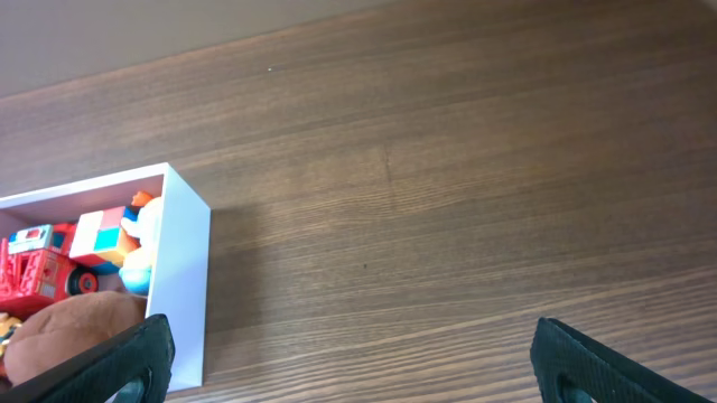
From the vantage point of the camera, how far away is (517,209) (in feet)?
1.23

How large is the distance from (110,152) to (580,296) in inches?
22.93

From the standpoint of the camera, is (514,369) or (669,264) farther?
(669,264)

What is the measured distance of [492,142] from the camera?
1.388 ft

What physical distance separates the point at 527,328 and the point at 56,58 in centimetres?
74.5

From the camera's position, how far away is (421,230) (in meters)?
0.38

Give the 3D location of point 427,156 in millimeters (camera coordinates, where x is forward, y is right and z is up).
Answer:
(425, 84, 52)

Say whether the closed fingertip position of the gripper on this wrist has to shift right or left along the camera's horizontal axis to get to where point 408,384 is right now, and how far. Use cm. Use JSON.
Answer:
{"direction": "right", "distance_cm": 4.5}

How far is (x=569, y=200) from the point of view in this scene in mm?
372

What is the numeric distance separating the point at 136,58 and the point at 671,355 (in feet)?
2.52

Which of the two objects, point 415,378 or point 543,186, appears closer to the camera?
point 415,378

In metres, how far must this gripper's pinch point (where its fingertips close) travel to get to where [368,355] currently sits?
0.25

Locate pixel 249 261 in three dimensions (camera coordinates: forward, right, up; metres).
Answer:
(0.382, -0.111, -0.064)

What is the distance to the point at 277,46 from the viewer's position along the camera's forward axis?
570 millimetres

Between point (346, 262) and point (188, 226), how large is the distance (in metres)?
0.16

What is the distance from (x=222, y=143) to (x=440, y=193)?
0.940 feet

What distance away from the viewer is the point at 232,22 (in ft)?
1.87

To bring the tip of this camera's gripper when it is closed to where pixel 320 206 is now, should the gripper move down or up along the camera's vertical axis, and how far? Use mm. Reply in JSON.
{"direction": "up", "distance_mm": 28}

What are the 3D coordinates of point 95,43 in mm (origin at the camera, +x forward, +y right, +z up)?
(555, -400, 243)

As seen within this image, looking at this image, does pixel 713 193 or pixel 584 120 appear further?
pixel 584 120

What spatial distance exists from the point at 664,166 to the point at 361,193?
1.059ft

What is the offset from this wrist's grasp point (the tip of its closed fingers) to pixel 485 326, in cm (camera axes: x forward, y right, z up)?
(22.5, 11.6, -7.6)

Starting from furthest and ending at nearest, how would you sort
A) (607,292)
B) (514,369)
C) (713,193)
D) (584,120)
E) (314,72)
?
(314,72)
(584,120)
(713,193)
(607,292)
(514,369)

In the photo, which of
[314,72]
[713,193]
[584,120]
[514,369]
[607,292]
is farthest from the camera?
[314,72]

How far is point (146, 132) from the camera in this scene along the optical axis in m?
0.51

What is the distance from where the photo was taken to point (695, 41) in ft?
1.53

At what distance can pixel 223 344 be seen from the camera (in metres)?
0.34
